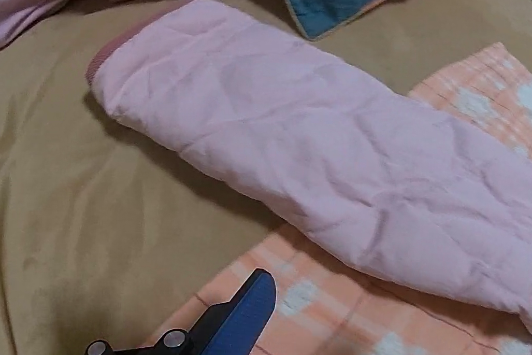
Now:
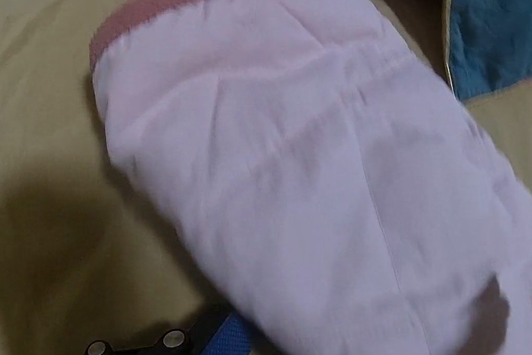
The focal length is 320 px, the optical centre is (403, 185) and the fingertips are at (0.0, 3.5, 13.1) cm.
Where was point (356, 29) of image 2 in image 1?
[212, 21]
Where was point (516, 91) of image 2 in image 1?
[367, 16]
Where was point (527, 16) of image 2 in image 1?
out of view
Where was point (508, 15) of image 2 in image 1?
out of view
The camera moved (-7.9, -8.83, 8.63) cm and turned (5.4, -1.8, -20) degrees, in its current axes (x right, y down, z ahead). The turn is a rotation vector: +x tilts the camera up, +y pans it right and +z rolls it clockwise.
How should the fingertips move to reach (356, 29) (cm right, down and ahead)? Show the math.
Same point in image 1: (212, 21)
Lens distortion: too large to triangulate
Depth ~ 14.3 cm
Right of the camera ~ -2.3 cm
Down from the camera ~ -7.7 cm
Offset = (right, down, depth) - fingertips = (-2.3, -7.7, 14.3) - (0.0, 3.5, 13.1) = (-2.3, -11.2, 1.2) cm
Would the fingertips close on that exact spot? no
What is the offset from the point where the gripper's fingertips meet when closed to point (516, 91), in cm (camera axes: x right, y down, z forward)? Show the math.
Same point in image 1: (367, 16)
Lens distortion: significant, but it mostly cancels in the depth
Without the rotation = (367, 16) rotated by (-5.4, 1.8, 20) degrees = (430, 52)
Shift in x = 430 - 516 = -86 px
Pixels from centre = 430 - 403 = 27 px
Depth = (focal length * move right - pixels from centre * move ahead) / shift = (320 * (-7.9) - 27 * 8.63) / (-86) = (-2528 - 233.01) / (-86) = -2761.01 / (-86) = 32.1 cm
Right of the camera ~ 12.3 cm
Down from the camera ~ -10.2 cm
Offset = (right, down, depth) - fingertips = (12.3, -10.2, 32.1) - (0.0, 3.5, 13.1) = (12.3, -13.7, 19.0) cm
Would the fingertips close on that exact spot? no
